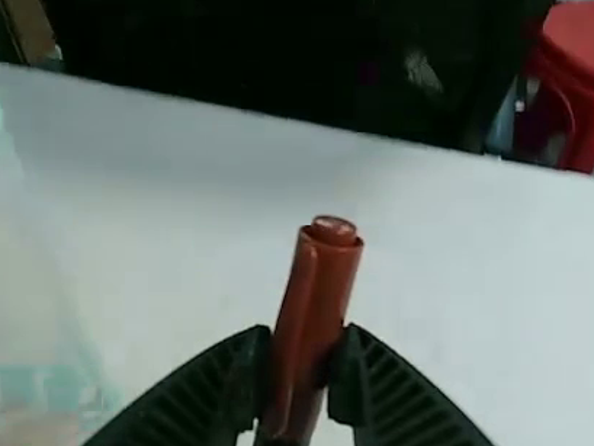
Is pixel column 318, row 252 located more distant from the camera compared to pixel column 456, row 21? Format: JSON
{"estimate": false}
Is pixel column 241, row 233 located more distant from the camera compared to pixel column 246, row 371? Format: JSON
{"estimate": true}
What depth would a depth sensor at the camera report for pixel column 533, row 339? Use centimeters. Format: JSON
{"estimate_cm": 48.2}
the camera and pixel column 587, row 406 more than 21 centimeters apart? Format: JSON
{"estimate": true}
